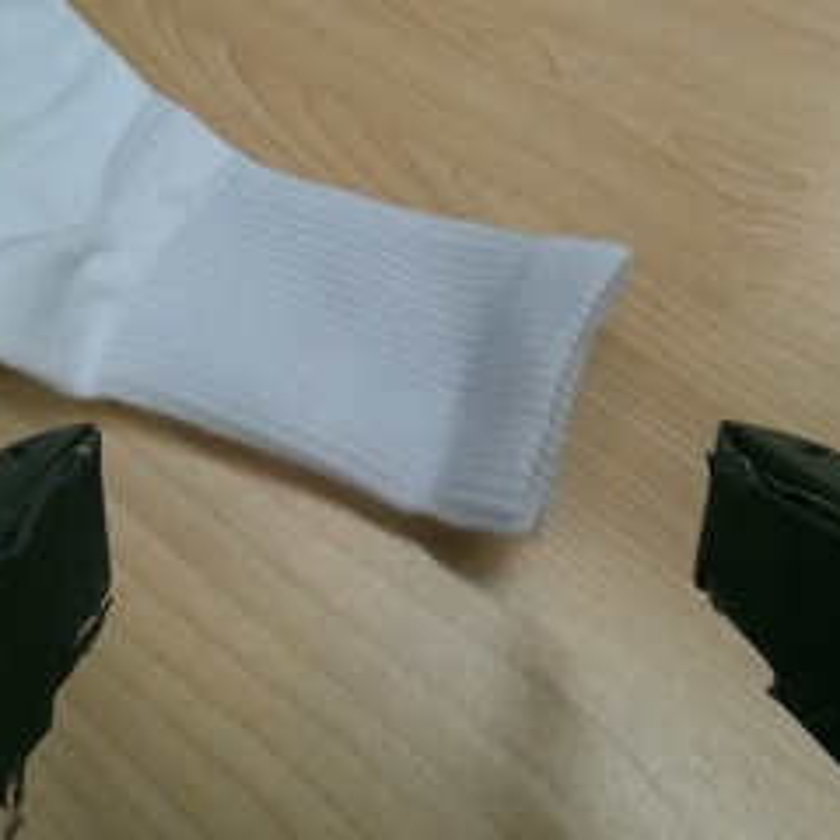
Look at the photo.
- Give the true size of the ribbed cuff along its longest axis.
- 9.9cm end to end.
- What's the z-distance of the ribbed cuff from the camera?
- 16.6cm, roughly.
